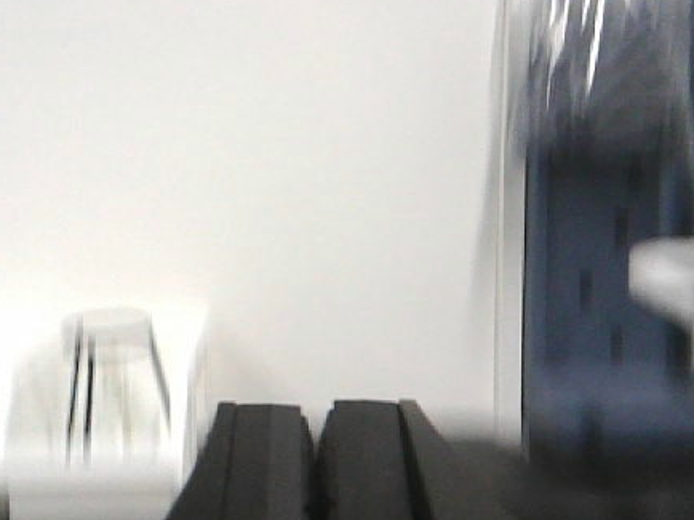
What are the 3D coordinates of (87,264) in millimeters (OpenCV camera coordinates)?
(-278, 5, 837)

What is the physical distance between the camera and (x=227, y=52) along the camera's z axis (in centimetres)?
81.7

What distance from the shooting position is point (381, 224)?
2.815 ft

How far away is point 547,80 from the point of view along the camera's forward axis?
2.512 ft

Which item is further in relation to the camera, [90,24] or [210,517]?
[90,24]

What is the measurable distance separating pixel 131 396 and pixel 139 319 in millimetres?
131

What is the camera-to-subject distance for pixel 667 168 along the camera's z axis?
2.588ft

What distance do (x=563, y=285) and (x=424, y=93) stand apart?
251 mm

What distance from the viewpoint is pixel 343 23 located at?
0.823 metres

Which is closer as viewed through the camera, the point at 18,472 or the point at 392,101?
the point at 18,472

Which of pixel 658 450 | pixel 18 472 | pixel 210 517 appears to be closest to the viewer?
pixel 210 517

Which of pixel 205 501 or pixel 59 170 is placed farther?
pixel 59 170

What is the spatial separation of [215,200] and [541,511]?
0.439 metres

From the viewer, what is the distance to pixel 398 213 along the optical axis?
2.814ft

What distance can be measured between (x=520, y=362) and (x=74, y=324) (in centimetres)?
48.4

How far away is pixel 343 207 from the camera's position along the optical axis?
85.2cm

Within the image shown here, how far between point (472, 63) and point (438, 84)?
0.041 metres

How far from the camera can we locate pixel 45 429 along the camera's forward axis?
2.361 feet

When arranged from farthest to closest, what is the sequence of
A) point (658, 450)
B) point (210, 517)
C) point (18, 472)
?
point (658, 450) → point (18, 472) → point (210, 517)

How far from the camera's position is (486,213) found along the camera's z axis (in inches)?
34.08

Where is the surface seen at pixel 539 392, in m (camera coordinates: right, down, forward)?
(0.200, 0.138, 0.838)

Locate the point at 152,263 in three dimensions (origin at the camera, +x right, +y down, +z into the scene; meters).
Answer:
(-0.209, 0.004, 0.843)

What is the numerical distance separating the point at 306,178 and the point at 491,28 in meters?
0.250
